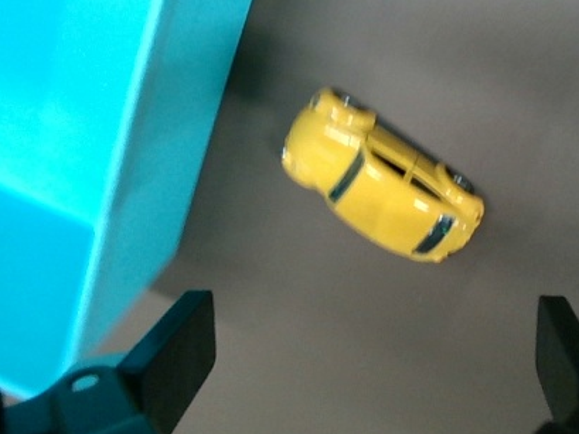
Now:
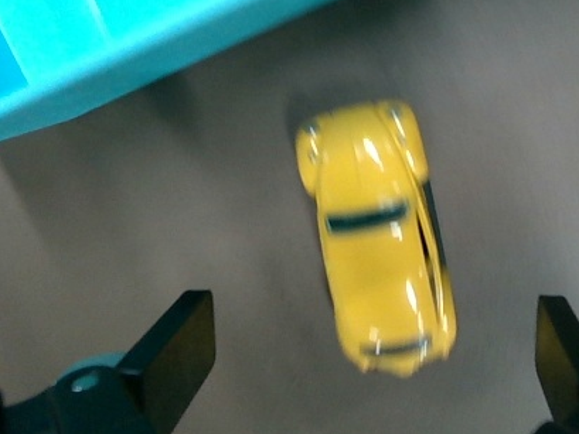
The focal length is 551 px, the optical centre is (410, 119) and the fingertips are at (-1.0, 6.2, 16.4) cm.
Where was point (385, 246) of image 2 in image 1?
[370, 187]
